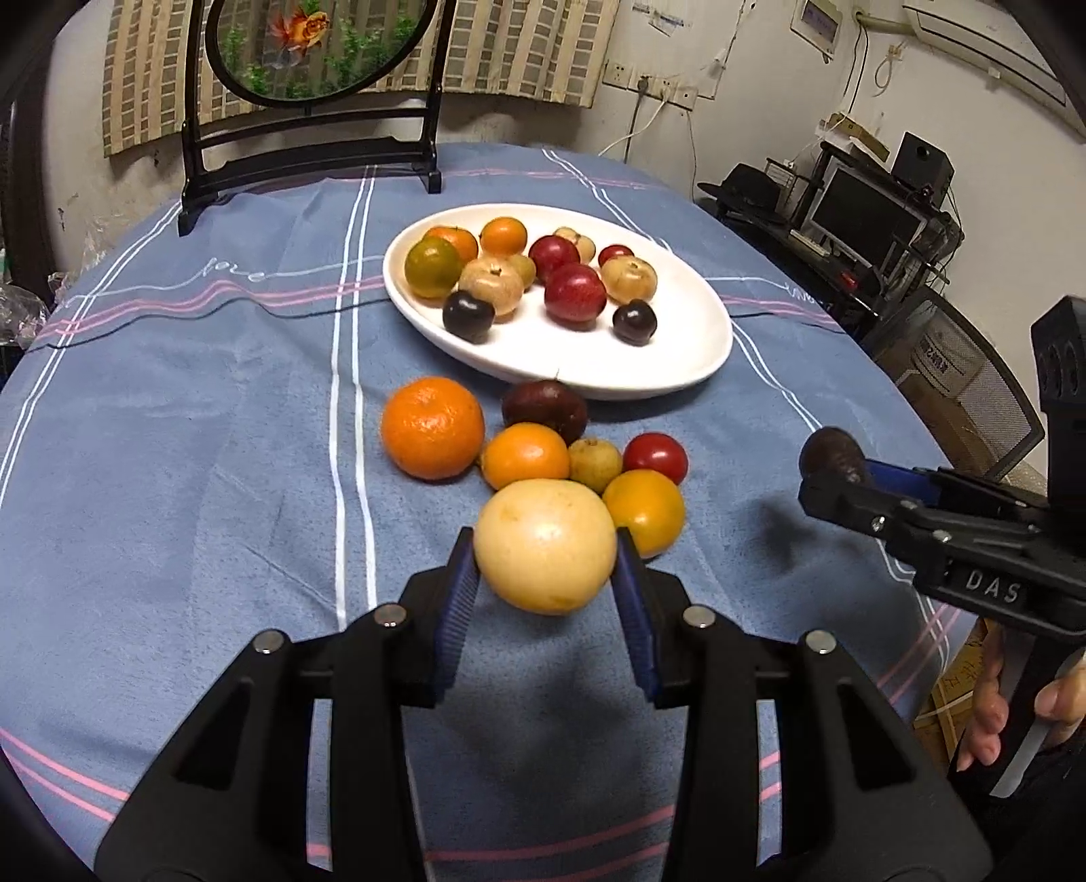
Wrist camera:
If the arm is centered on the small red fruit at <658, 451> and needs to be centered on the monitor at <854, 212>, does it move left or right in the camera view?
Right.
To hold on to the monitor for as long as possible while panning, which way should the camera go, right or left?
Right.
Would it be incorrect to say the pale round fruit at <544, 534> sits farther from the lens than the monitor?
Yes.
